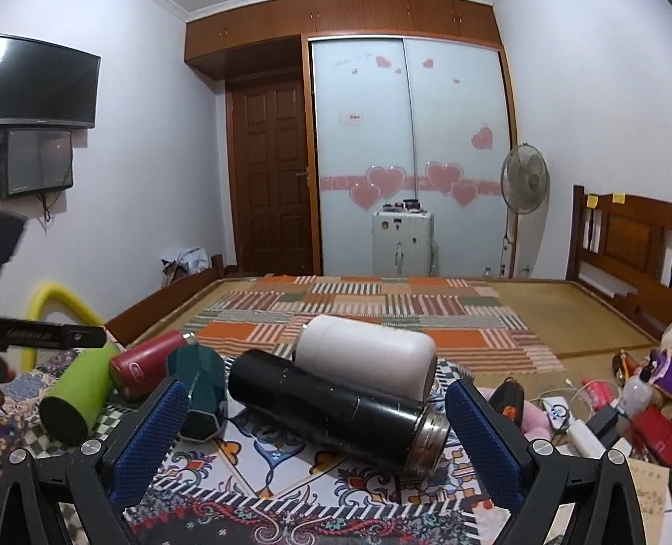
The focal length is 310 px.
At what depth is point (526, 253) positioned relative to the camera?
188.0cm

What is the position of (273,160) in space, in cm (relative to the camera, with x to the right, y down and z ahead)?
(-56.4, -105.4, 269.3)

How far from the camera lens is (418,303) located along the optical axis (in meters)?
1.085

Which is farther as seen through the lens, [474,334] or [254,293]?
[254,293]

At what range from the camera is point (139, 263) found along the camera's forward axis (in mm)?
1606

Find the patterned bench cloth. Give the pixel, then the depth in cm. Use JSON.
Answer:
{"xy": [275, 470], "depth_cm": 21.1}

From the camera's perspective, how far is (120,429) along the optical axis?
0.214 feet

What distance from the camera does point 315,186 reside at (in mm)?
2106

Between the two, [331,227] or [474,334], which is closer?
[474,334]

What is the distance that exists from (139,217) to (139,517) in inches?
74.26

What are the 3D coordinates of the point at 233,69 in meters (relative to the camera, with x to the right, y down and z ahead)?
(-0.906, -1.925, 2.279)

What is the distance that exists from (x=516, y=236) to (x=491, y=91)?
3.632 ft

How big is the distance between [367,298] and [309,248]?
5.824 ft

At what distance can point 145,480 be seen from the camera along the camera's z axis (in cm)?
6.2

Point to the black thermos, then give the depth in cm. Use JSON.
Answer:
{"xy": [334, 410], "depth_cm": 21.7}

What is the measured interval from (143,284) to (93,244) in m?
0.498

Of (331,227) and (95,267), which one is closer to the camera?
(95,267)

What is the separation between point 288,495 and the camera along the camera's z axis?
0.603 ft

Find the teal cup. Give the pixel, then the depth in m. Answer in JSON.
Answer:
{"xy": [200, 390], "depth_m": 0.241}

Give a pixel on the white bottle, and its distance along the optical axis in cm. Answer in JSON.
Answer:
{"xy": [369, 356], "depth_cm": 26.5}

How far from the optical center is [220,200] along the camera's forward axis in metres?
2.793
